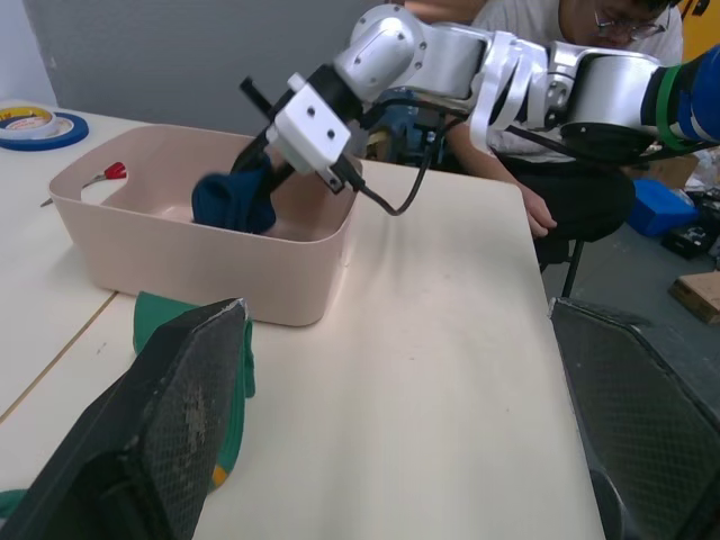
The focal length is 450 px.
If you measured from the camera, would the surface at <302, 492> or the surface at <48, 358> be closer? -> The surface at <302, 492>
Depth reading at the surface at <309, 251>? A rough figure will do. -> 32 centimetres
Give the depth of the surface at <555, 101> relative to the camera. A rough figure will do. -> 34 centimetres
Tell me how far into the scene the surface at <550, 419> sits, measured from the camera. A rough figure will do. -> 32 centimetres
Of the surface at <189, 415> and the surface at <338, 406>, which sits deeper in the scene? -> The surface at <338, 406>
Estimate the true distance between the surface at <309, 251> and the surface at <550, 419>. A rough figure will do. -> 21 centimetres
how far apart the surface at <555, 101> and the surface at <189, 415>
A rough figure will do. -> 35 centimetres
